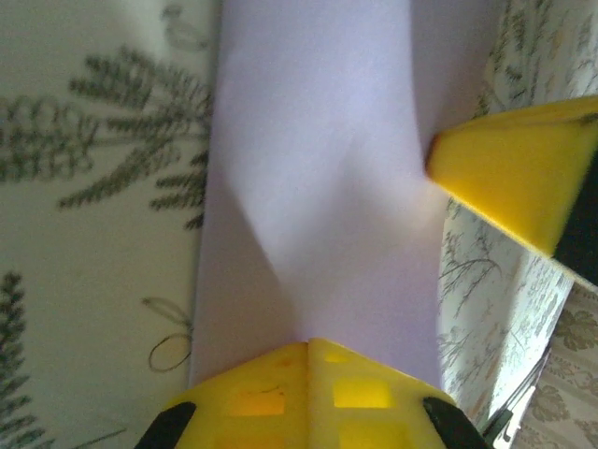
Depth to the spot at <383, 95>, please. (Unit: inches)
Roughly 3.4 in
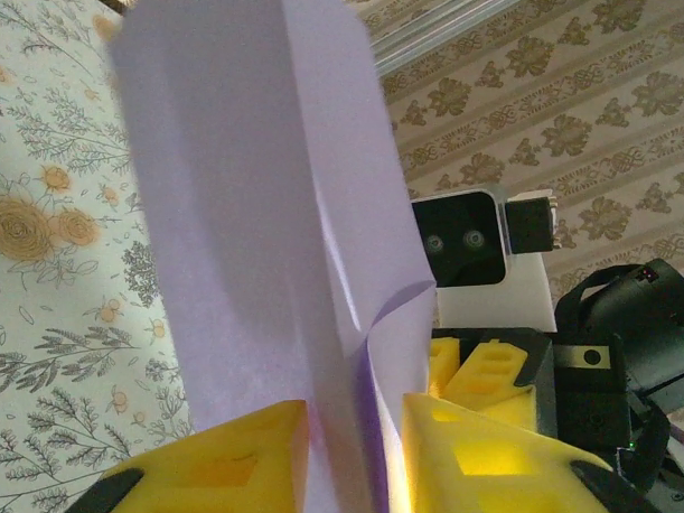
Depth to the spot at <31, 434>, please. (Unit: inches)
Roughly 9.5 in
